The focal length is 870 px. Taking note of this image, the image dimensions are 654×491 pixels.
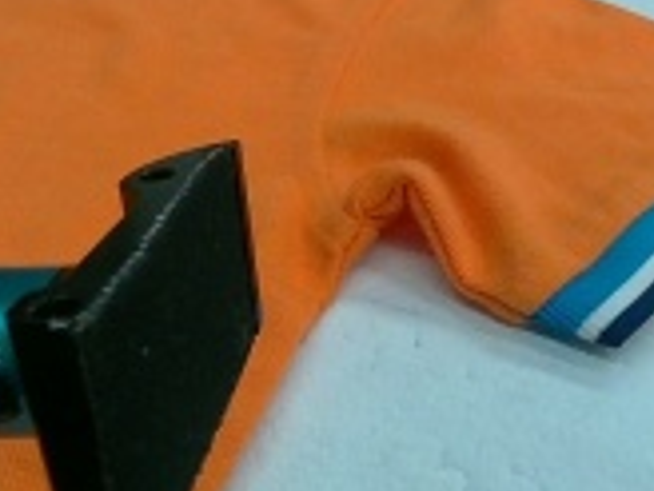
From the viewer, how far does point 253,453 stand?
0.499 ft

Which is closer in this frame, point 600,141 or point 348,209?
point 348,209

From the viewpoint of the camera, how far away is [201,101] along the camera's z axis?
22.9 centimetres

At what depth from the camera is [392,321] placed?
0.18 metres

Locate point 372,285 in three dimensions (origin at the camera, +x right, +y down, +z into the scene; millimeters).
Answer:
(10, 8, 184)

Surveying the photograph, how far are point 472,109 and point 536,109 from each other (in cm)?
1.8

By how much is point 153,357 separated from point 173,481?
13mm

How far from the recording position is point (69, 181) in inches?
8.03

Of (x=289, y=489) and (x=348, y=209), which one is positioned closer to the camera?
(x=289, y=489)

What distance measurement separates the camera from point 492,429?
0.16 metres

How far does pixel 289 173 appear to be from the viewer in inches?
8.05

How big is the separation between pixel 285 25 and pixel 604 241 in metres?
0.12

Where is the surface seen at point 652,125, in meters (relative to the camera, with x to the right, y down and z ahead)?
(0.088, -0.032, 0.223)

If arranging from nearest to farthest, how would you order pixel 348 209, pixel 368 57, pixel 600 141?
pixel 348 209 < pixel 600 141 < pixel 368 57

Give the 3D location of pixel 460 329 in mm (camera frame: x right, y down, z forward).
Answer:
(27, 17, 175)

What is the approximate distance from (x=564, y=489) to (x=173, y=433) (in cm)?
8.5

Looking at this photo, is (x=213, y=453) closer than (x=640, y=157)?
Yes

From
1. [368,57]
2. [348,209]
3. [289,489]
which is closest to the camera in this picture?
[289,489]

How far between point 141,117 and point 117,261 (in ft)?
0.50

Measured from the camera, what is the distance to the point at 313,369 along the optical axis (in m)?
0.17

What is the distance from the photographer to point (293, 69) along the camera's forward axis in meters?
0.24

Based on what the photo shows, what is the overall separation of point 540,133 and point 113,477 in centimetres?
16.8

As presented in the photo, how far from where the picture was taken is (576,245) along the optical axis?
0.18 metres
